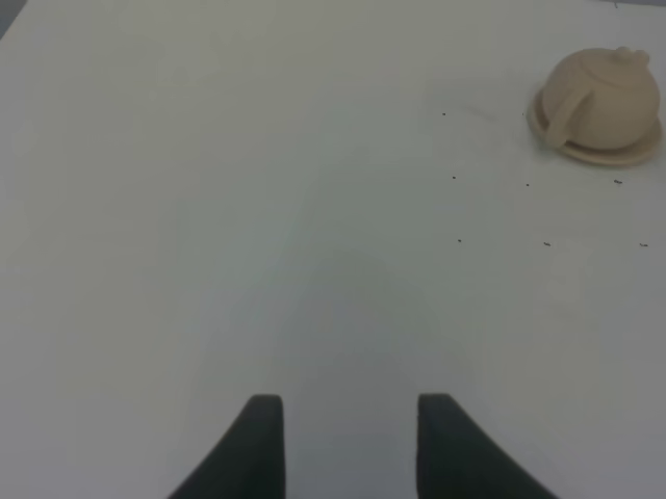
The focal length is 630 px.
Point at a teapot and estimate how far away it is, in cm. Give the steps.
Position in the image: (604, 99)
Edges: (597, 49), (603, 149)
Span in the image = √((603 − 597)² + (149 − 49)²) = 100 px
Actual span ≈ 6.7 cm
Depth = focal length × actual span ÷ span in the image = 630 × 6.7 ÷ 100 = 42.2 cm
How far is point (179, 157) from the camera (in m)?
0.46
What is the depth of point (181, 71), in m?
0.53
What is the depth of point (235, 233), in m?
0.41
